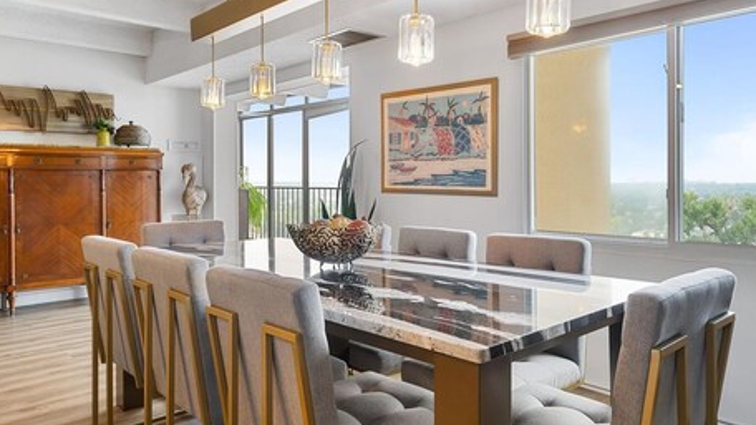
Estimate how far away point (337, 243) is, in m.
2.33
